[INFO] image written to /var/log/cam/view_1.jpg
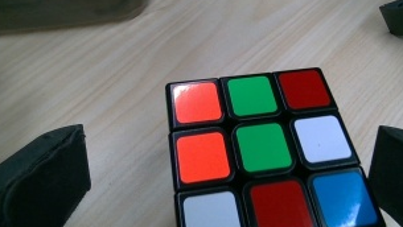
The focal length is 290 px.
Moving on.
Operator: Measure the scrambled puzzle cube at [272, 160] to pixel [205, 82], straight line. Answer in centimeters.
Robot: 3.4 centimetres
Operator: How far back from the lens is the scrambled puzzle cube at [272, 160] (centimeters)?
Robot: 8.5 centimetres
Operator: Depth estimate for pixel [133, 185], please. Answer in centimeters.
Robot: 13.9 centimetres
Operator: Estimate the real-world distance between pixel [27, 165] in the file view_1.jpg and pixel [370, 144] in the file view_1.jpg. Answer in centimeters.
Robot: 15.5 centimetres
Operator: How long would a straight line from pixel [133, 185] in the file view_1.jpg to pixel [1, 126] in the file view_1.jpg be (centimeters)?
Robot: 8.1 centimetres
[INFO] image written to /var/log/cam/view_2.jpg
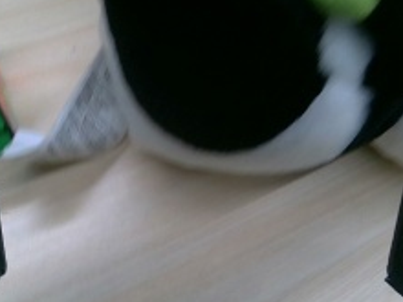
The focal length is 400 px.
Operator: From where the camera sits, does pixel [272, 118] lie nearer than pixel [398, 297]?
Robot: yes
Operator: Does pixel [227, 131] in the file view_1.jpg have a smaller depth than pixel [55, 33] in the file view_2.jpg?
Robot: yes
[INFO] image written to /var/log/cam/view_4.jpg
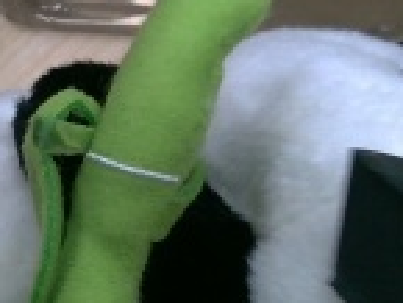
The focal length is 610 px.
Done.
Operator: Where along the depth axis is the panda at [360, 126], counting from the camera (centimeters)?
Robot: 10.8 centimetres
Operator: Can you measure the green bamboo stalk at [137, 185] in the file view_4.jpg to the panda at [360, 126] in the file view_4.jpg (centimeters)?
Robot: 3.8 centimetres
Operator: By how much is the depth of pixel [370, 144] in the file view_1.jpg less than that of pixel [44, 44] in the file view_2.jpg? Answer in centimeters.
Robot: 7.6 centimetres
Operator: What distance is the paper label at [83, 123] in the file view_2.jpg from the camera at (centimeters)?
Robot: 17.0 centimetres
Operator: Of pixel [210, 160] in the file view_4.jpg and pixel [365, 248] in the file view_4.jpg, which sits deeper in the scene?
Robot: pixel [210, 160] in the file view_4.jpg
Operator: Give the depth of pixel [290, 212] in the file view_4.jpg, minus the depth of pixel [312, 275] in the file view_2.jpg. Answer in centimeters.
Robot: -6.7 centimetres
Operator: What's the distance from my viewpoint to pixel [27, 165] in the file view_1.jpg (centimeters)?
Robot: 6.4 centimetres
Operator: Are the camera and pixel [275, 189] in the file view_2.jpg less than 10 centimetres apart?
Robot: no
